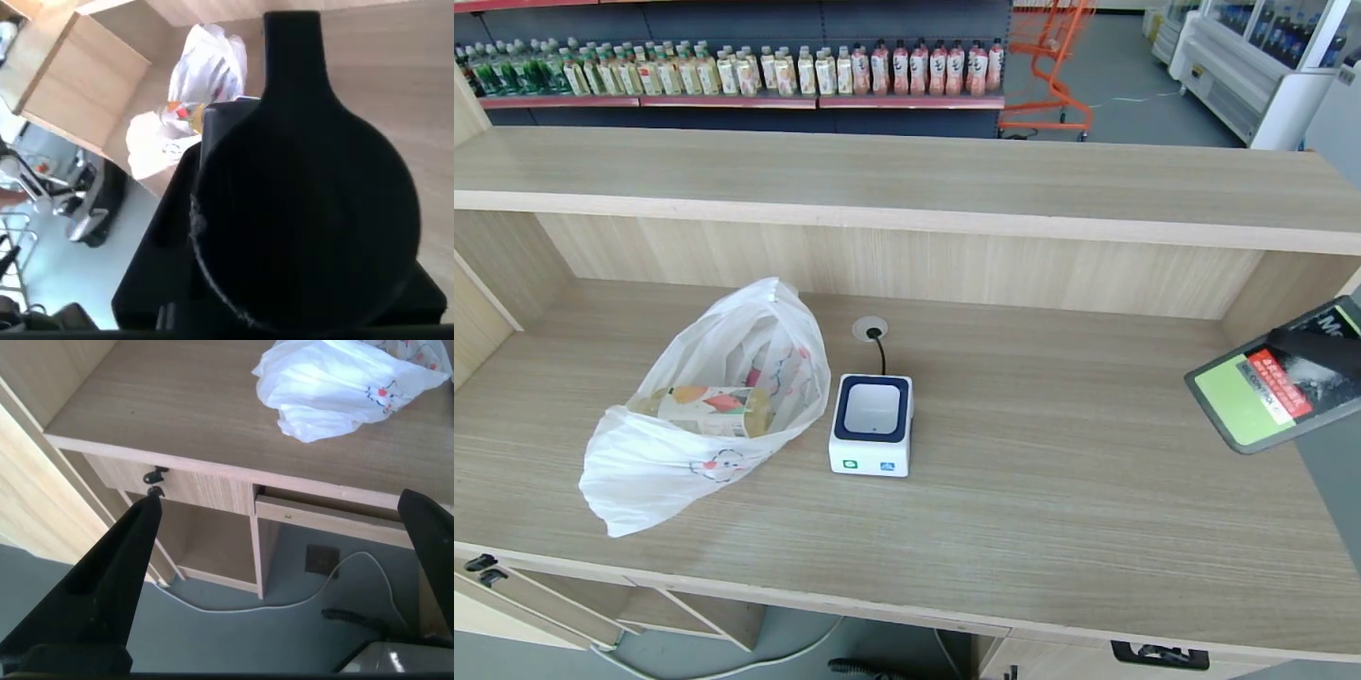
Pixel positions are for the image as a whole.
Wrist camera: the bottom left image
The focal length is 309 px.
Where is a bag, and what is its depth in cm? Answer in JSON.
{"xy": [344, 387], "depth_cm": 37.1}
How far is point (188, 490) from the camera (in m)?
0.529
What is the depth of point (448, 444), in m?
0.427
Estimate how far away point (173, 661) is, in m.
0.966
